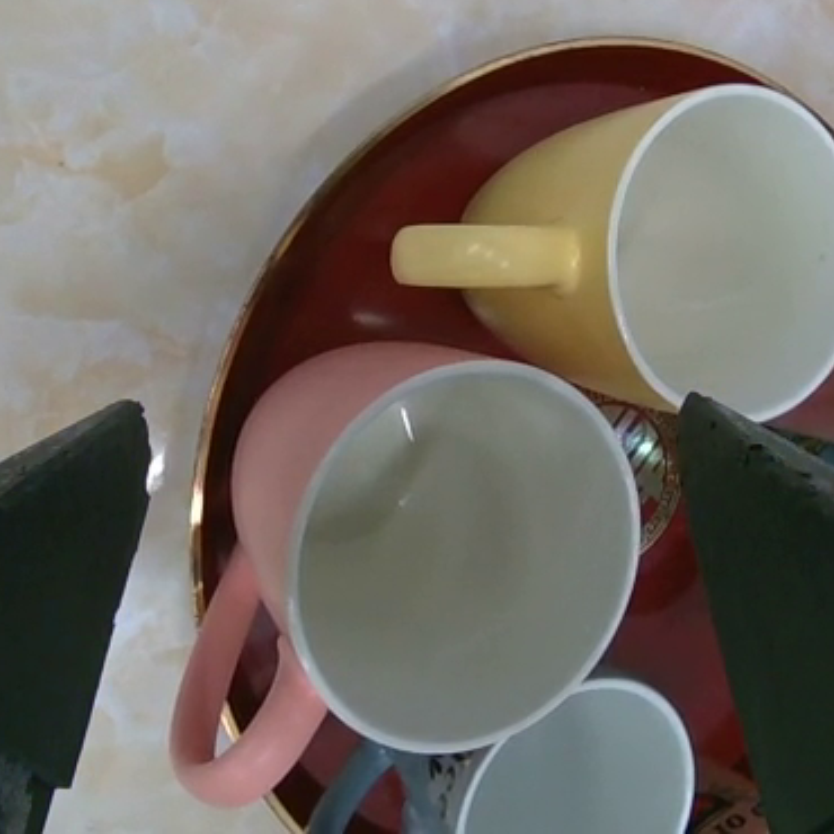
Q: If the arm is centered on the pink cup @ x=433, y=501 and needs to be centered on the pale yellow cup @ x=670, y=249, does it move left or right in the camera view?
A: right
Q: Suppose the pale yellow cup @ x=670, y=249 and the pink cup @ x=433, y=501 swapped positions. From the camera's view, which side of the pink cup @ x=433, y=501 would the pale yellow cup @ x=670, y=249 sit on, left or right?
A: left
Q: If the image is read out row by row starting from the top, is the pale yellow cup @ x=670, y=249 reached before the pink cup @ x=433, y=501?
A: yes
